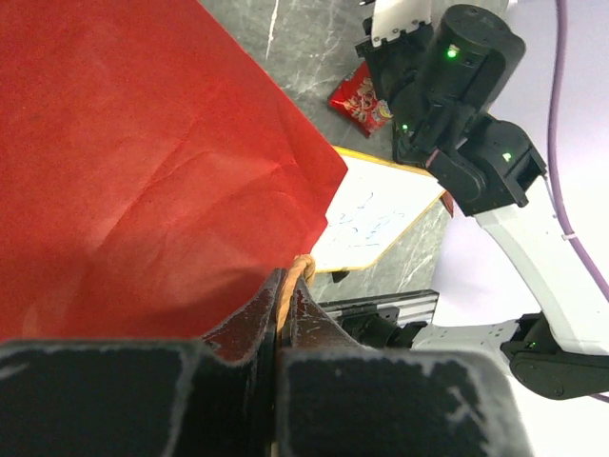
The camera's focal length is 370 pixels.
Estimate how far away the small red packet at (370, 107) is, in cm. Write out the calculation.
True span: about 9.3 cm
Edges: (343, 80), (385, 122)
Span in the image = sqrt((385 - 343)^2 + (122 - 80)^2) = 59 px
Distance = focal length * true span / span in the image = 370 * 9.3 / 59 = 58.3 cm
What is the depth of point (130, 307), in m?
0.148
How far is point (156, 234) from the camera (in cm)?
16.3
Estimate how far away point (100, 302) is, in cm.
14.5
